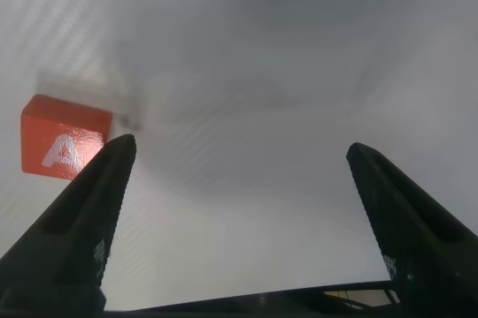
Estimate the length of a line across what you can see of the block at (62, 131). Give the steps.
Physical span ≈ 3.1 cm
Endpoints: (52, 175), (70, 102)
Span in the image = √((70 − 52)² + (175 − 102)²) = 75 px
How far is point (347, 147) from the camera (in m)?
0.153
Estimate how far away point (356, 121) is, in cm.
14.4
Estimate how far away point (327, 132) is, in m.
0.145
